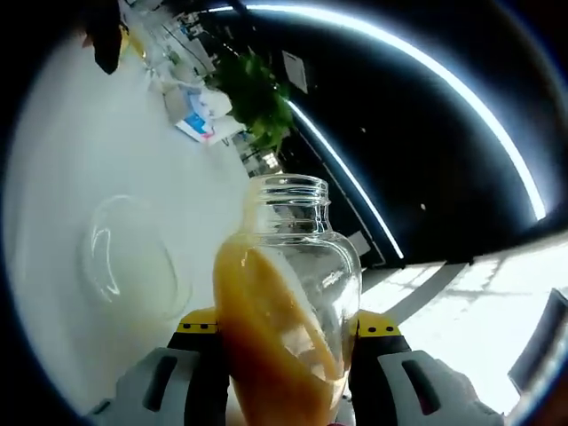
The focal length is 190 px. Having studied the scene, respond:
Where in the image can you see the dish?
(124, 257)

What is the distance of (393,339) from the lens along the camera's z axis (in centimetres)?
6.3

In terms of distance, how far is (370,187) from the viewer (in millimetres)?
3807

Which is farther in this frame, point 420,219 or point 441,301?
point 420,219

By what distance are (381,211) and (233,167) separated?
3800 mm

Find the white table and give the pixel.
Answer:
[80, 142]

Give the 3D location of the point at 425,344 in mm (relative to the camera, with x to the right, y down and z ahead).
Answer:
(1116, 1067, 1011)

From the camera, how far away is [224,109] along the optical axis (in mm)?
398

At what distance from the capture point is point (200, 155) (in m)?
0.387

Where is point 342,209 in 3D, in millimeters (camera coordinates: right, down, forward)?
(1326, -222, 4962)

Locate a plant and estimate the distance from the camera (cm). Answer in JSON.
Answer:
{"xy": [257, 98], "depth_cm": 44.0}

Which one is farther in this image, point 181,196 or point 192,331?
point 181,196

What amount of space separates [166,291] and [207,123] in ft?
1.242

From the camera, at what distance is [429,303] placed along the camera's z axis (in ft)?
5.333

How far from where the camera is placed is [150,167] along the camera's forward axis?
175 millimetres

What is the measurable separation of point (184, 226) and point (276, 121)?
1.404 ft

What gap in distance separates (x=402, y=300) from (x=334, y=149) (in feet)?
11.152

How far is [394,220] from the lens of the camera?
3.573 meters

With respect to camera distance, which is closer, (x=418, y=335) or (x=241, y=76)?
(x=241, y=76)

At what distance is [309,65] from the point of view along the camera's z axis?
9.400 ft
